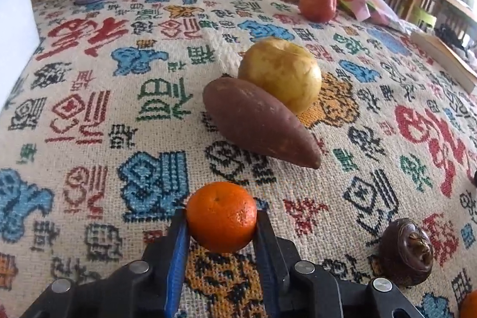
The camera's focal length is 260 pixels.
Edge to edge, the mandarin spans 2.8cm.
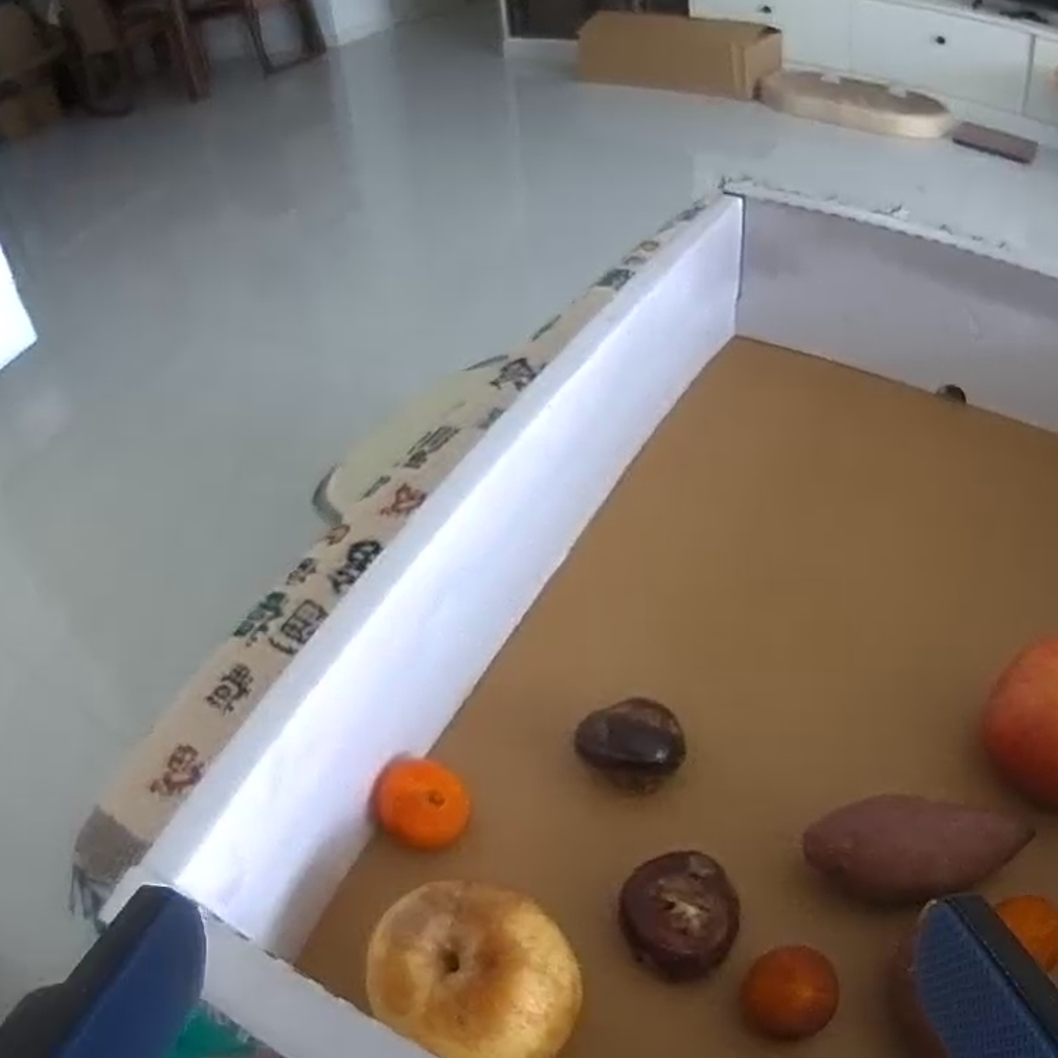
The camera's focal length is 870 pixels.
Edge to edge, the small orange spans 3.8cm.
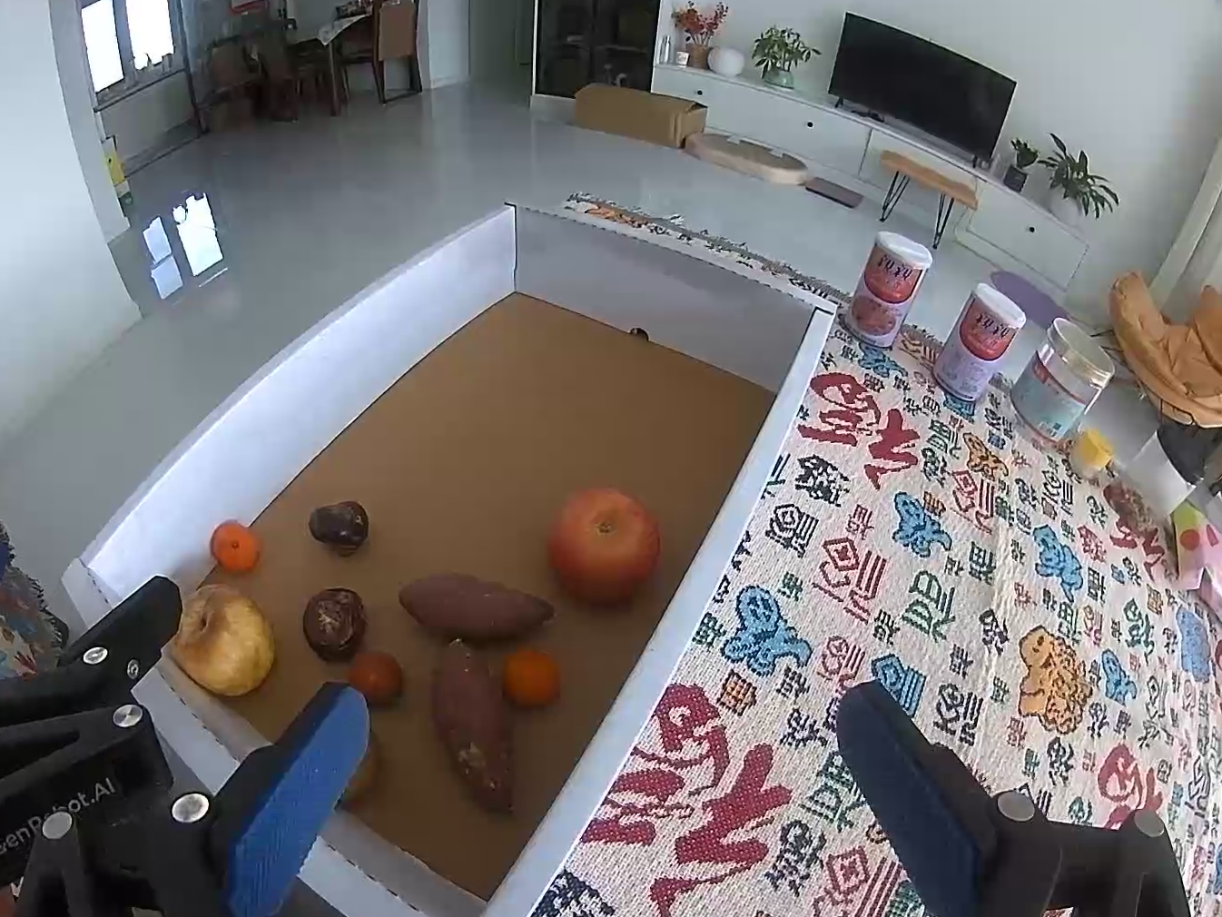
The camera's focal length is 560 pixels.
Edge to edge, the red apple spans 6.5cm.
